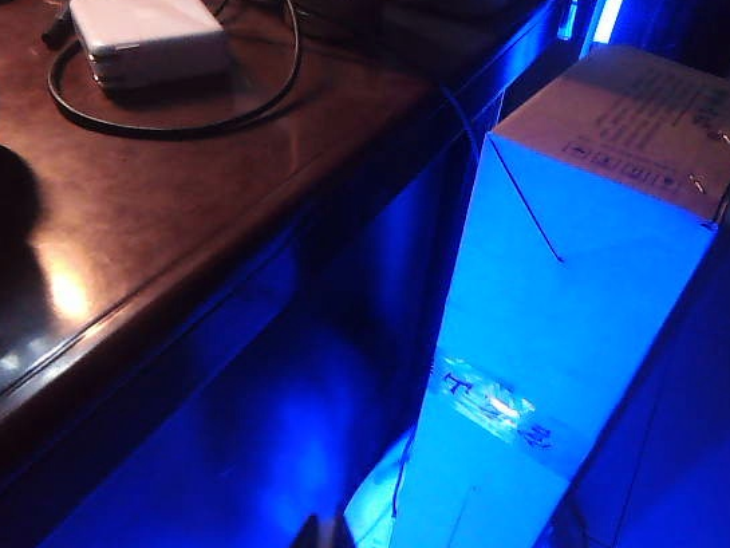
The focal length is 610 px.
Input: dist the point at (505,484) to the point at (185,257)?
a) 75 mm
b) 38 mm
c) 149 mm
d) 297 mm
Output: d
Input: Find out if the tall box seen at (576,304) is farther than 600 mm from the camera
a) Yes
b) No
Output: b
Input: Q: distance between the tall box seen at (576,304) and the point at (524,256)?
a) 167 mm
b) 79 mm
c) 18 mm
d) 38 mm
Output: d
Input: How far apart are the point at (706,78) and the point at (303,50) in real space, point to point?
a) 263 mm
b) 635 mm
c) 169 mm
d) 409 mm
Output: a
Input: Now find how far the point at (559,253) is from the point at (618,264).
a) 49 mm
b) 80 mm
c) 30 mm
Output: c
